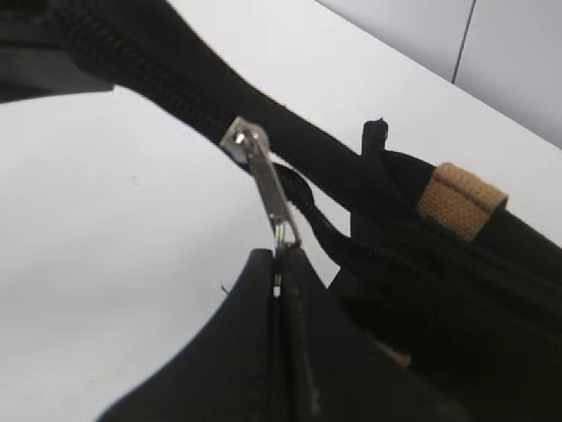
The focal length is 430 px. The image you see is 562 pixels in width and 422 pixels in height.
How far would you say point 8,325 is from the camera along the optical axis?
34.7 cm

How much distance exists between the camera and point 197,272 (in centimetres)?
35.5

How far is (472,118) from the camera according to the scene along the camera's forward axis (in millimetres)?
411

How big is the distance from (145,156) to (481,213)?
1.148ft

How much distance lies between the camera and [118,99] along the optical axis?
488 millimetres

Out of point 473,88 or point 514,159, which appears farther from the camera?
point 473,88

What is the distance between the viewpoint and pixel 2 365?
329 mm

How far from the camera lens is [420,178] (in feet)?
0.57

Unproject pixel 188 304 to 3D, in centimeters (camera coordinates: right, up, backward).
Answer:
(-7.5, -8.6, -34.0)

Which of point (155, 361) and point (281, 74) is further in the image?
point (281, 74)

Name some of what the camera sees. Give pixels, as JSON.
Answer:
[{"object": "small silver metal zipper slider", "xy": [249, 141]}]

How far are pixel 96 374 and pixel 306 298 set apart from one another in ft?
0.95

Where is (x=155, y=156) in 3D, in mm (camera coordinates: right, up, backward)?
(-128, 39, -434)

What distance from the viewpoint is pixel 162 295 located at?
1.140 ft

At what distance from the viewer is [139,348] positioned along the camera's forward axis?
325 millimetres

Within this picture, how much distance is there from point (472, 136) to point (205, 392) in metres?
0.39

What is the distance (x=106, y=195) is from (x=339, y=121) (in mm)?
236

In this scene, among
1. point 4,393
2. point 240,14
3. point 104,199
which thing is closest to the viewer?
point 4,393
